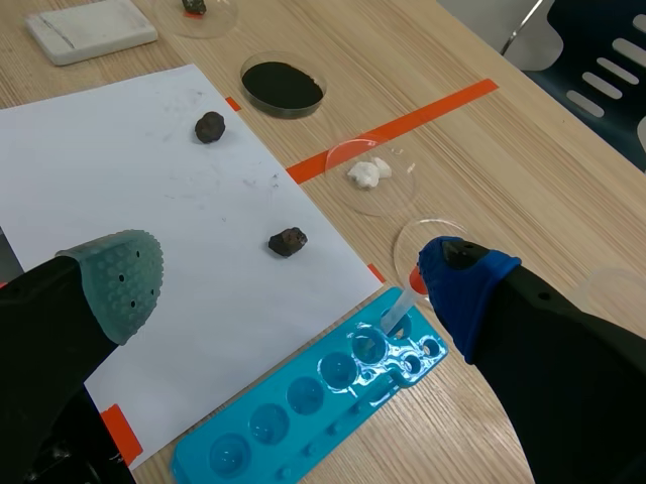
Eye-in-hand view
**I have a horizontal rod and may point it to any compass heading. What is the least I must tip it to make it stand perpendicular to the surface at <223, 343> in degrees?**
About 90 degrees.

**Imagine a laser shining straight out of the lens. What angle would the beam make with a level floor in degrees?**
About 58 degrees.

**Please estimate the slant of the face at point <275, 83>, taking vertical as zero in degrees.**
About 89 degrees.

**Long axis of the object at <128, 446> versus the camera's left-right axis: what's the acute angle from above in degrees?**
About 53 degrees.

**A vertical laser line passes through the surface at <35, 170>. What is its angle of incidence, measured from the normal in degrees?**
About 0 degrees.

